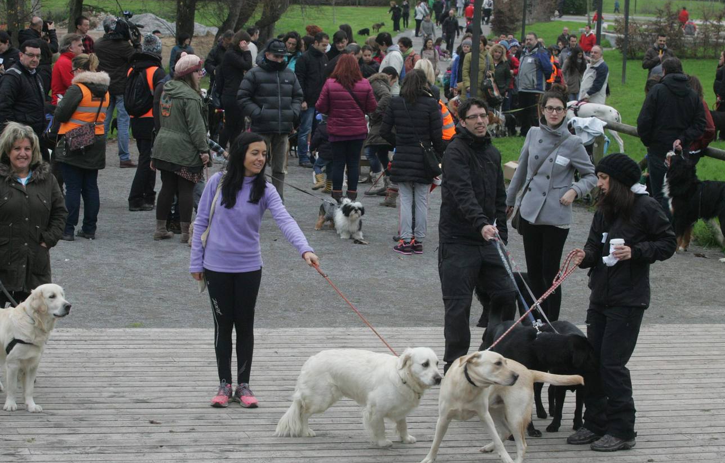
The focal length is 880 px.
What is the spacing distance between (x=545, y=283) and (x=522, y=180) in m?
0.92

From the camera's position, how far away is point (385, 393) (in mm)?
5032

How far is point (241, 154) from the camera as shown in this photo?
18.7 ft

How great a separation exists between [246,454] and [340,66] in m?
7.20

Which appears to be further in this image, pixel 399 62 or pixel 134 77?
pixel 399 62

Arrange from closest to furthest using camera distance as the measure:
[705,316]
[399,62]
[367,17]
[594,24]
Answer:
[705,316]
[399,62]
[594,24]
[367,17]

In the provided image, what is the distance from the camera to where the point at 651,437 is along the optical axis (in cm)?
553

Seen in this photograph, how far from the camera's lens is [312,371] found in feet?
17.3

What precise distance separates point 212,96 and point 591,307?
31.9ft

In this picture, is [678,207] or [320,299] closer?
[320,299]

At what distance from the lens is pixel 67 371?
642cm

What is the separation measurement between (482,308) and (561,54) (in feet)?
56.4

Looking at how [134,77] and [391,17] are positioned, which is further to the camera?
[391,17]

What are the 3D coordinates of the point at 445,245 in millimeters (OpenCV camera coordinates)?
(577, 98, 6145)

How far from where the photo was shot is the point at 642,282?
17.3ft

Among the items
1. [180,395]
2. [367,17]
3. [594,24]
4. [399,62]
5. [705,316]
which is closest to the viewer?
[180,395]

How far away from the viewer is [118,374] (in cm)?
640

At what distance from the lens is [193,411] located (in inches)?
227

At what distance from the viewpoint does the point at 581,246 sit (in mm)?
11083

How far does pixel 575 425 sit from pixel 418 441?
1018 mm

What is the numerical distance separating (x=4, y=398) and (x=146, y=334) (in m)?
1.55

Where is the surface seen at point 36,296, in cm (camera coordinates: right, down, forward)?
(-209, 42, 566)

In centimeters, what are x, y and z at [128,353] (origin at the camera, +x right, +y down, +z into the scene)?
(-181, 95, 684)
